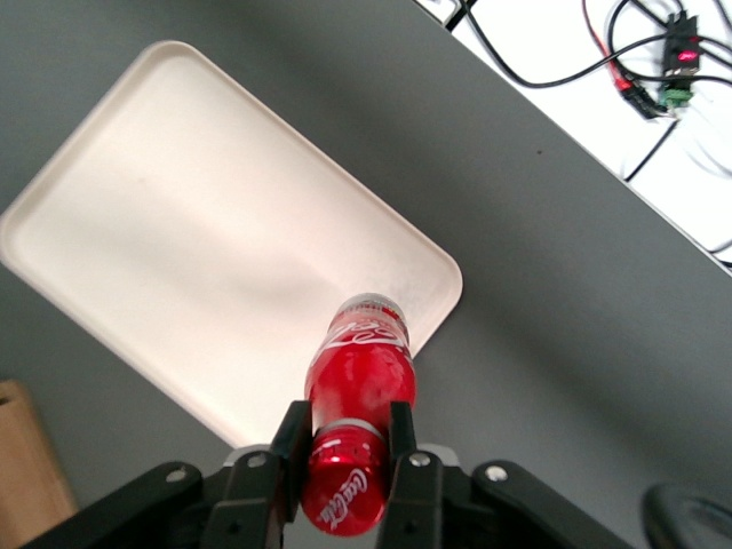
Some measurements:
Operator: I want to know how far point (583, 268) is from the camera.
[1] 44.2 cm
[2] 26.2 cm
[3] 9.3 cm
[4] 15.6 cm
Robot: [1] 44.2 cm
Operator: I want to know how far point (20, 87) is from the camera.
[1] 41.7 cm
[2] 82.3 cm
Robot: [1] 41.7 cm
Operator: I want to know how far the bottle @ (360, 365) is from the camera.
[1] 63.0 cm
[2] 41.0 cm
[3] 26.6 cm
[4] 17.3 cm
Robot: [4] 17.3 cm
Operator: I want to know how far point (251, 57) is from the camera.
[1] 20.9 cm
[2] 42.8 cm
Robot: [2] 42.8 cm
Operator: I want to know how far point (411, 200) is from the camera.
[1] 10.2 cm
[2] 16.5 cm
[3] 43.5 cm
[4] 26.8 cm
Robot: [3] 43.5 cm
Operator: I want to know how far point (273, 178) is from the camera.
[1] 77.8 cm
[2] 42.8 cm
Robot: [2] 42.8 cm
